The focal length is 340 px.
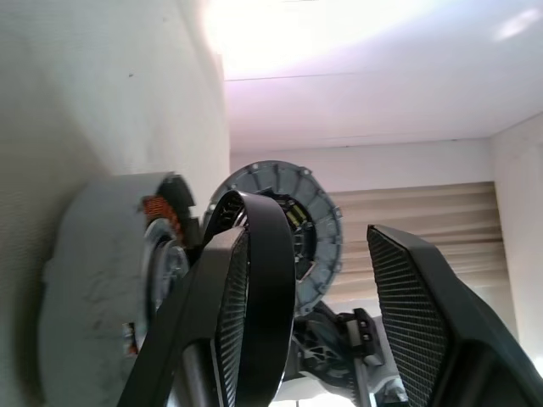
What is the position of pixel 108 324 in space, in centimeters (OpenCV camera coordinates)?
(-4.5, 3.3, 9.2)

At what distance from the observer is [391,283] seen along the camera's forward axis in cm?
8.5

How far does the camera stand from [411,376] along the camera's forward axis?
75 millimetres

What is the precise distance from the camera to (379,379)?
0.769 ft

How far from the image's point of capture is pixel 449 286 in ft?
0.22

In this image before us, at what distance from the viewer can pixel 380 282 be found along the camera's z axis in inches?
3.78

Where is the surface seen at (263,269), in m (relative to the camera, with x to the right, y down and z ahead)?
(-0.002, 0.019, 0.102)

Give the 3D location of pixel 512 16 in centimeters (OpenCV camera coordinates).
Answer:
(65.2, -50.8, 87.6)

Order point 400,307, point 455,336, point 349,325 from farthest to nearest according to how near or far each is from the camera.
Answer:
point 349,325, point 400,307, point 455,336

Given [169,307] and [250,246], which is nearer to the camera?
[169,307]

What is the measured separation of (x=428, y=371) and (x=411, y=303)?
0.045ft

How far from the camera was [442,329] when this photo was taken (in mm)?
61

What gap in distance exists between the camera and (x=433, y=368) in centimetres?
6.4

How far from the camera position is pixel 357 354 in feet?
0.75

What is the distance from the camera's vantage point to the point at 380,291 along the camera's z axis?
9.6cm

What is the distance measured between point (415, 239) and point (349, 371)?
0.18 metres

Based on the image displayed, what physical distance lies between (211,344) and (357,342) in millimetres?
196

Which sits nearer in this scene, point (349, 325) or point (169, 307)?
point (169, 307)

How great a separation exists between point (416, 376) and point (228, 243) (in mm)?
53

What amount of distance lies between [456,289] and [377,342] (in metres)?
0.19

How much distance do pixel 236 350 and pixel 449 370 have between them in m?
0.05

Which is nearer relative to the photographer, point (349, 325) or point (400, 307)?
point (400, 307)

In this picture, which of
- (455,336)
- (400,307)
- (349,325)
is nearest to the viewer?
(455,336)
